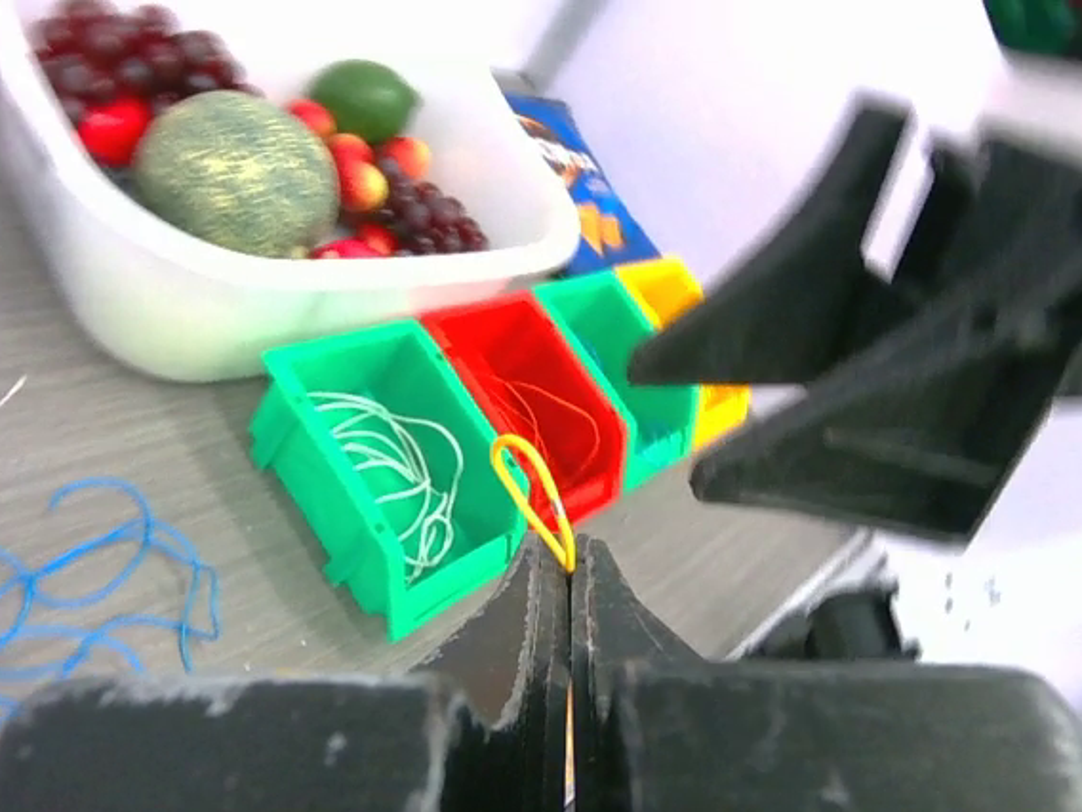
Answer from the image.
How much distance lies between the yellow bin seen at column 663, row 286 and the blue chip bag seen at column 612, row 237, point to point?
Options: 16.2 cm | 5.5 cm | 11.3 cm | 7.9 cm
11.3 cm
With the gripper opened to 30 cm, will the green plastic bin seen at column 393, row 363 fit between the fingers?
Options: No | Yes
Yes
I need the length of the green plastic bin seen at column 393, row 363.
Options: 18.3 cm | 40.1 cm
18.3 cm
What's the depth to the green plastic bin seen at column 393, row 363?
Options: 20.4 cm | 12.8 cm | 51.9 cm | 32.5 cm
51.9 cm
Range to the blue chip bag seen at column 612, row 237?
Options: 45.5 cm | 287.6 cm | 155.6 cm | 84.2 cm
84.2 cm
